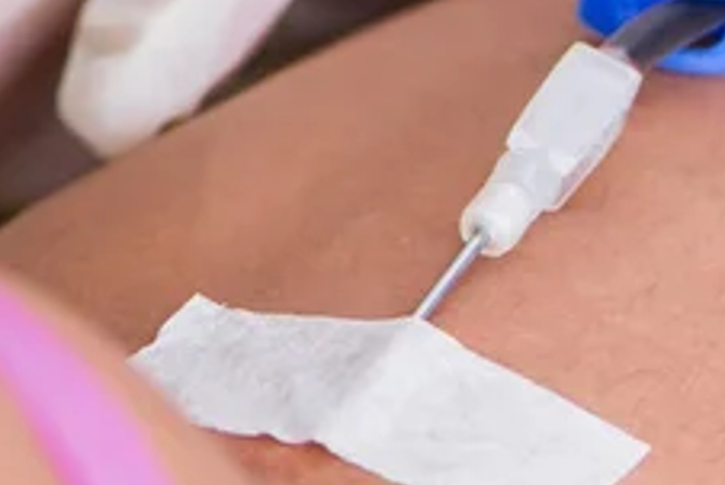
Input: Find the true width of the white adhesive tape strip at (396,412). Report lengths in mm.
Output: ~16 mm
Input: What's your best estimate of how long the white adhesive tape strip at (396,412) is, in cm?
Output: ~4.9 cm
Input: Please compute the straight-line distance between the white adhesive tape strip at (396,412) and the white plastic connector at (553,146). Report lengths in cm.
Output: ~4.2 cm
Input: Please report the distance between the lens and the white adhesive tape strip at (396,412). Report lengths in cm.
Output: ~35.5 cm
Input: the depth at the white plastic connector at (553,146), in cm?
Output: ~38.3 cm
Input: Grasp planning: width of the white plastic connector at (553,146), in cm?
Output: ~0.9 cm
